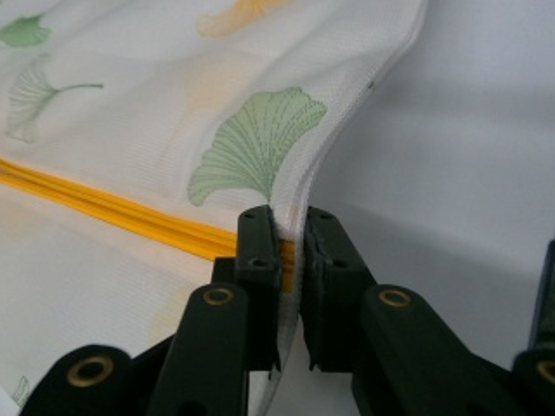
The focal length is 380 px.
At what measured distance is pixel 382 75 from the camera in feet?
0.37

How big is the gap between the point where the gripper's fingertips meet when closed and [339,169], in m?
0.03

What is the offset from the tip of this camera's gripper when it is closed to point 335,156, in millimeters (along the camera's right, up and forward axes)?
(18, 22, 3)

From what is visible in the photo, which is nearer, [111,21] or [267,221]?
[267,221]

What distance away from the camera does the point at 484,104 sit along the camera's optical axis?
4.89 inches

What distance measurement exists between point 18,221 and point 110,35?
0.12 metres

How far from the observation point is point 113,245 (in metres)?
0.15

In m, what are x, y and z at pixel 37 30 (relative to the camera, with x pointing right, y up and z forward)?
(-0.164, 0.122, 0.243)

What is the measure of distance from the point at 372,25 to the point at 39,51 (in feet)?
0.71

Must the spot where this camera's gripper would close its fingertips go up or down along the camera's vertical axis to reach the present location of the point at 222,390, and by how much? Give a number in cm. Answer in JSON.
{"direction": "down", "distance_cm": 1.7}

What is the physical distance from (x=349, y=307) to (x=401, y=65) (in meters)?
0.08

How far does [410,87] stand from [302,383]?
0.301 ft

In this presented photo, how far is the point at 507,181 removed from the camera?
0.12 m

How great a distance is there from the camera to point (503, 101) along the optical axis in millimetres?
123

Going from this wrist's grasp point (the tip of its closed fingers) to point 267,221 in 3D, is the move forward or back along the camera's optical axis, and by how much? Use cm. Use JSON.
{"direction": "back", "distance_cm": 1.8}

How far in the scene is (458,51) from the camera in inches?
5.21

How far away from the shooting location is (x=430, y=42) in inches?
4.75

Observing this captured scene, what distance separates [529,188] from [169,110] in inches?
5.31

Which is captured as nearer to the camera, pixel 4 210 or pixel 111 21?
pixel 4 210

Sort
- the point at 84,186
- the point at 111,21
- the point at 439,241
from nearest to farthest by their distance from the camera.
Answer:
the point at 439,241 < the point at 84,186 < the point at 111,21

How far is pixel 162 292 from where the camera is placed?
12.4cm

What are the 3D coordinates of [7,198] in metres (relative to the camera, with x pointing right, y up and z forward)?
(-0.142, 0.005, 0.186)

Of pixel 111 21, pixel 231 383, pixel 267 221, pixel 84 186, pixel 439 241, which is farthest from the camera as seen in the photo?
pixel 111 21

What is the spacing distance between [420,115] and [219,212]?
7.4cm

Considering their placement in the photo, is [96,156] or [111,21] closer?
[96,156]

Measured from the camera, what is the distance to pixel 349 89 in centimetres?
11.1

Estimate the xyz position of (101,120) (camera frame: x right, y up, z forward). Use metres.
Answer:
(-0.086, 0.043, 0.178)
